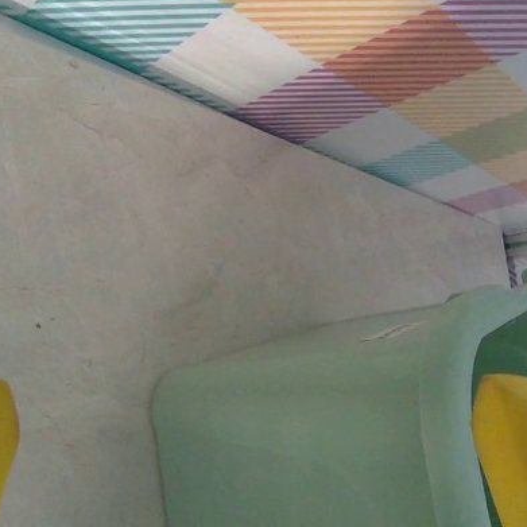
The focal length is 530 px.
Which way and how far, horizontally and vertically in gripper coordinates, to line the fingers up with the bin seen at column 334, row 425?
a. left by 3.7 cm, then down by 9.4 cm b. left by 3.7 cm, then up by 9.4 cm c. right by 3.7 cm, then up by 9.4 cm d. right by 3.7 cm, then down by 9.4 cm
d. right by 3.7 cm, then down by 9.4 cm
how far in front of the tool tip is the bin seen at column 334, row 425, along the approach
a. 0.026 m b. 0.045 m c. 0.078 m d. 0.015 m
c. 0.078 m
